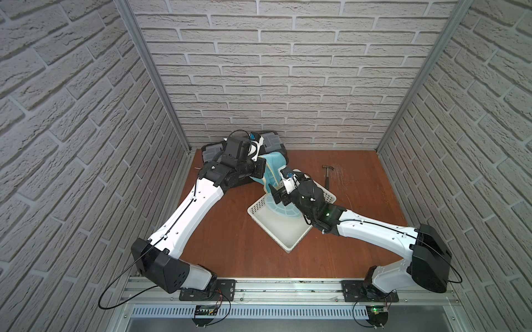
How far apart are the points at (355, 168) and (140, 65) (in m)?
1.147
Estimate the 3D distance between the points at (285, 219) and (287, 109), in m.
0.568
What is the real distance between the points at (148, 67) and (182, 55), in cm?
15.5
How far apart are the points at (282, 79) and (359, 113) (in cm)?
46.1
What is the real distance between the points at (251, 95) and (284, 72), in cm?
20.0
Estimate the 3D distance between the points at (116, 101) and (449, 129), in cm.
122.0
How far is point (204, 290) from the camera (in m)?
0.636
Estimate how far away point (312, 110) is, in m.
1.066
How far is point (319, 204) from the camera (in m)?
0.582
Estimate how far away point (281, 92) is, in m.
0.987
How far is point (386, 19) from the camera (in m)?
0.753
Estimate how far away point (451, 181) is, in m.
0.756
